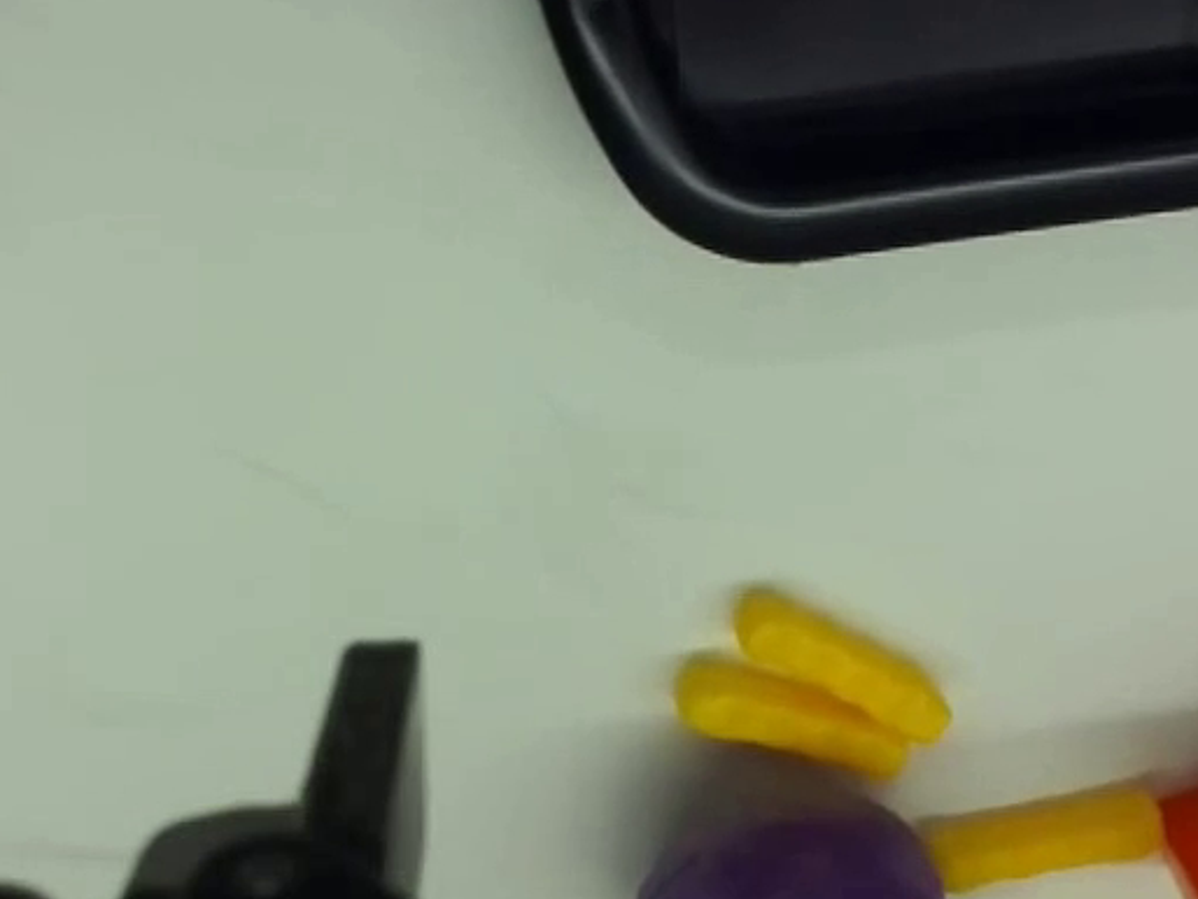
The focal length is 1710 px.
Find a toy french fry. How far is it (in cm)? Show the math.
Location: (798, 641)
Edges: (735, 613), (948, 718)
Apparent size = sqrt((948 - 735)^2 + (718 - 613)^2) = 237 px
Physical size ≈ 5.4 cm
Distance from the camera = focal length * physical size / apparent size = 1710 * 5.4 / 237 = 39.0 cm
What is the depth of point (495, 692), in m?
0.384
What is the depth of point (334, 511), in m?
0.364
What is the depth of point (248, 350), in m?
0.348
